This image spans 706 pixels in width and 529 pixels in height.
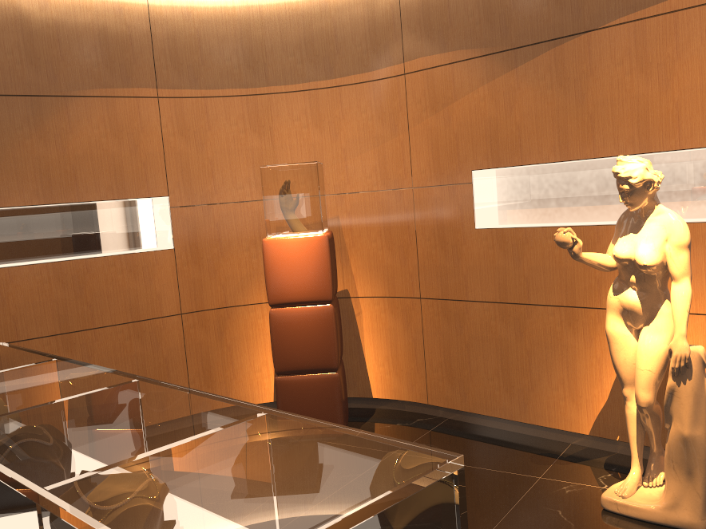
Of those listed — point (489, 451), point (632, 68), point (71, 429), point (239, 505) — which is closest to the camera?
point (239, 505)

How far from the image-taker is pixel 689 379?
333 centimetres

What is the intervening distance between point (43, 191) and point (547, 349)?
361 centimetres

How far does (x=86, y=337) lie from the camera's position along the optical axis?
5140 millimetres

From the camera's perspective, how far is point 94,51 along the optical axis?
5110 millimetres

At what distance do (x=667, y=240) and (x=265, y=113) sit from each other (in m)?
3.33

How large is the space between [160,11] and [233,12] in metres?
0.56

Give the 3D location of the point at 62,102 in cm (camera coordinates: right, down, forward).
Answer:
(-204, -114, 500)

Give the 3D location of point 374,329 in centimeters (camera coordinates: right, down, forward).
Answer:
(17, 52, 565)

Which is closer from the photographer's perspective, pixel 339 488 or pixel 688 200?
pixel 339 488

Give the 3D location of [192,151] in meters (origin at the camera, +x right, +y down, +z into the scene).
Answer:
(-1.25, -0.88, 5.53)

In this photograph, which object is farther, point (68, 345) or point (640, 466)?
point (68, 345)

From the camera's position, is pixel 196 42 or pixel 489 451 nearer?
pixel 489 451

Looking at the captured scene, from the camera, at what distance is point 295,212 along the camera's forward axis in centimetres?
491

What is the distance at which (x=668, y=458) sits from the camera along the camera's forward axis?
3.47 meters

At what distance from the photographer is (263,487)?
51.3 inches

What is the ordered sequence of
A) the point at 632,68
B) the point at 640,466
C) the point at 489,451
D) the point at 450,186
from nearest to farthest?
the point at 640,466 → the point at 632,68 → the point at 489,451 → the point at 450,186

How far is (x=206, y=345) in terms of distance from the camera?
5657mm

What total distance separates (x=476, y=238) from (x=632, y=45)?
1574 mm

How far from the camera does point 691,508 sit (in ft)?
11.1

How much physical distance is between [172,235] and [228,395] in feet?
4.49

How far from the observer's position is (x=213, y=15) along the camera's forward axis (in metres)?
5.52

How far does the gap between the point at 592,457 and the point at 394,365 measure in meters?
1.72
